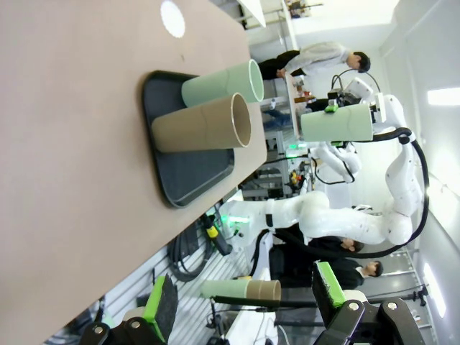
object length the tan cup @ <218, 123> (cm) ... 16.5
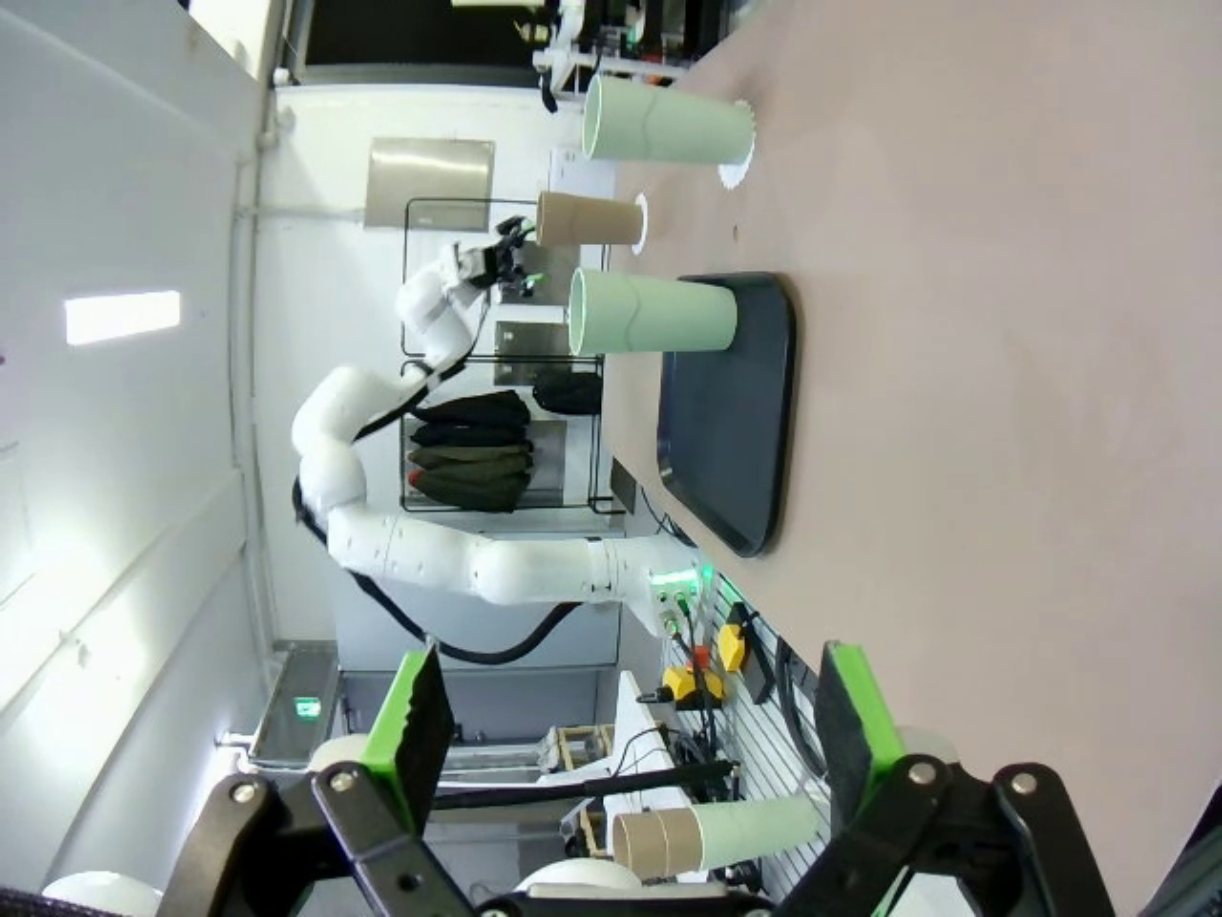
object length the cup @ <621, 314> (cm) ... 17.1
